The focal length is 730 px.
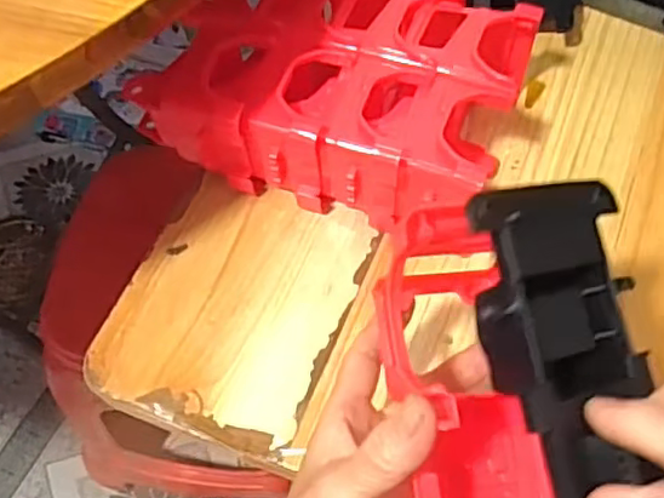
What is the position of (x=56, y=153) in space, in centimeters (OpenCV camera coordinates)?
(-45.1, -15.7, 120.4)

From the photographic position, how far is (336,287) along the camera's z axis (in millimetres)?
448

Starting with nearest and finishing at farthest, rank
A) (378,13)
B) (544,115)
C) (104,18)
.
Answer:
(104,18) < (378,13) < (544,115)

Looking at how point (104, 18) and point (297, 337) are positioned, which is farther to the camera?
point (297, 337)

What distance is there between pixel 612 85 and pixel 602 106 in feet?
0.071

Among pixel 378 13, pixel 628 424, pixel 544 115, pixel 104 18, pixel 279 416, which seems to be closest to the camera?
pixel 628 424

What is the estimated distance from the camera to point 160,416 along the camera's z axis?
407 mm

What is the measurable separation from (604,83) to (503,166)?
0.111 m

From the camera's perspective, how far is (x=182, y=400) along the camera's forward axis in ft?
1.352

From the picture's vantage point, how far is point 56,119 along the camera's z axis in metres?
1.205

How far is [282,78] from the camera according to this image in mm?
431

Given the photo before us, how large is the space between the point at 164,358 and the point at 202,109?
0.146m

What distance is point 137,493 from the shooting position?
0.909 m

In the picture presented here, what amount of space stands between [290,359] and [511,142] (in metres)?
0.216

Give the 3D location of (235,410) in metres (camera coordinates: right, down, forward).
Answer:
(-0.054, 0.090, 0.408)

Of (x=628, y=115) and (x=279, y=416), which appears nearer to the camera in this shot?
(x=279, y=416)

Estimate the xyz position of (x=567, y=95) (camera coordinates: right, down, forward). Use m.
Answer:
(0.170, -0.111, 0.517)

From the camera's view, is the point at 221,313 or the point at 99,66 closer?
the point at 99,66

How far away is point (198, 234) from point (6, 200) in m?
0.808

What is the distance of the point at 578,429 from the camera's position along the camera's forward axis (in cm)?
24.2

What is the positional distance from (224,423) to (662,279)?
0.908 feet

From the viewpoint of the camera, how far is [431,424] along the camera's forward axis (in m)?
0.258

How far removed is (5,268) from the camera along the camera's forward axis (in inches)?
41.98
